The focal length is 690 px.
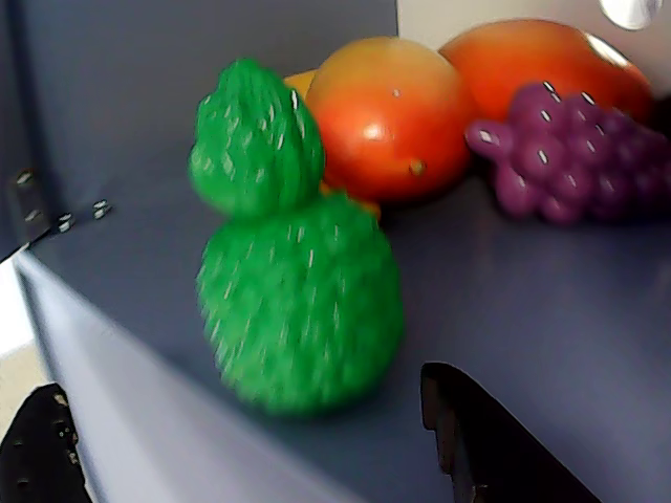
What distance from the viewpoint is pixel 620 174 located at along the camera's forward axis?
259 millimetres

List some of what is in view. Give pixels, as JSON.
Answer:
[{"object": "pineapple", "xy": [298, 305]}]
